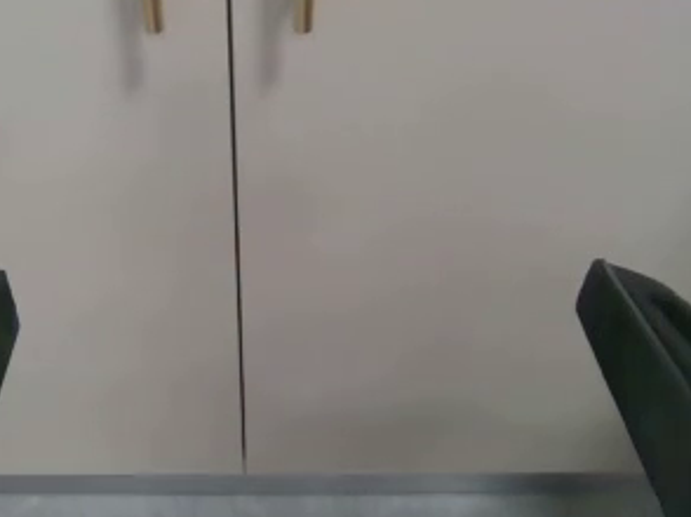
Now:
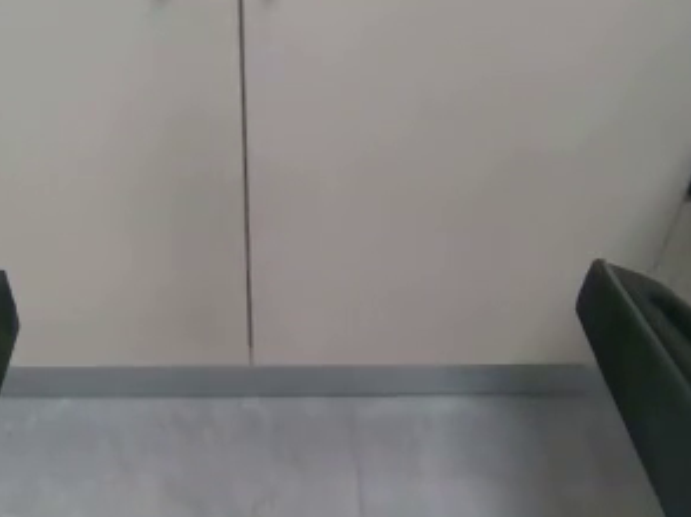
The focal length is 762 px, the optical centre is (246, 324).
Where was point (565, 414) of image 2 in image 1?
[599, 515]
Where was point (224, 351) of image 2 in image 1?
[213, 457]
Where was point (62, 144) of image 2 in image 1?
[14, 245]
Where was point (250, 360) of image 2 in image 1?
[243, 469]
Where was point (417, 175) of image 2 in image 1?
[444, 278]
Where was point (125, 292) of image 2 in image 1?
[97, 399]
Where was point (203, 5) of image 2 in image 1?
[184, 90]
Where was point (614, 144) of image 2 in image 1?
[684, 246]
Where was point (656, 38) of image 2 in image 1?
out of view
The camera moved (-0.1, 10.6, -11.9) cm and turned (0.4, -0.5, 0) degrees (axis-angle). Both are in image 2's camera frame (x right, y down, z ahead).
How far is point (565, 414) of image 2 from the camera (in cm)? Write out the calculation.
Match in image 1: (599, 515)
Lens distortion: small
Corrected for the turn = (599, 515) rotated by (-0.4, 0.5, 0) degrees = (608, 521)
Shift in y = 521 - 414 = 107 px
Pixels from centre = 521 - 324 = 197 px
Depth = (focal length × move down - pixels from centre × move ahead) / shift = (762 × 10.6 - 197 × (-11.9)) / 107 = (8077.2 - (-2344.3)) / 107 = 10421.5 / 107 = 97.4 cm
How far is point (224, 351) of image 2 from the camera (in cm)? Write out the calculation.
Match in image 1: (213, 457)
Lens distortion: small
Corrected for the turn = (213, 457) rotated by (-0.4, 0.5, 0) degrees = (220, 462)
Shift in y = 462 - 351 = 111 px
Pixels from centre = 462 - 324 = 138 px
Depth = (focal length × move down - pixels from centre × move ahead) / shift = (762 × 10.6 - 138 × (-11.9)) / 111 = (8077.2 - (-1642.2)) / 111 = 9719.4 / 111 = 87.6 cm
